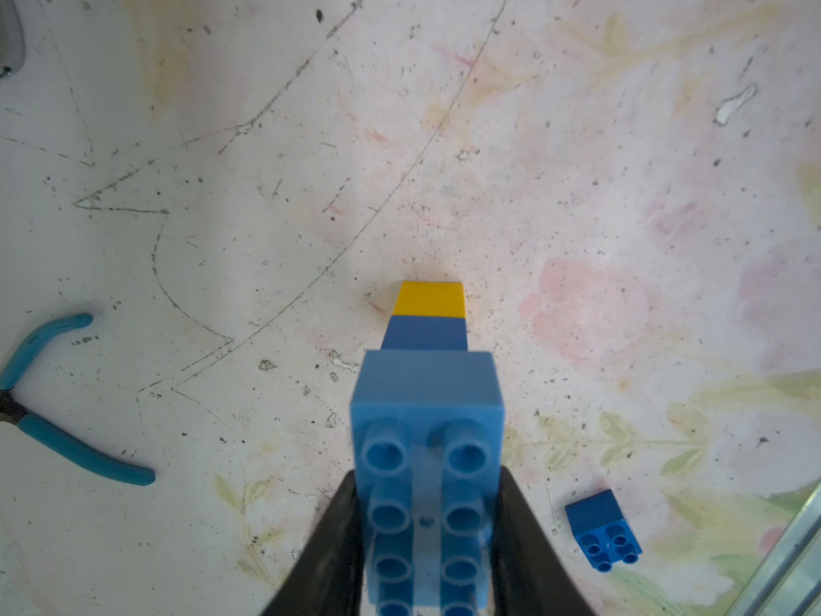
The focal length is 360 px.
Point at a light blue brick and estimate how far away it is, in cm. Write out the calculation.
Pixel: (428, 411)
Edge pixels: (356, 481), (498, 481)
Span in the image = 498 - 356 = 142 px
True span ≈ 3.0 cm
Depth = focal length · true span / span in the image = 360 · 3.0 / 142 = 7.6 cm
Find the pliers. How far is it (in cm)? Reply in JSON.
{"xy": [11, 411], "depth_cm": 22.7}
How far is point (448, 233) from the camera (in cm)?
17.8
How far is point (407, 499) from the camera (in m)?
0.08
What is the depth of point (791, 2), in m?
0.14
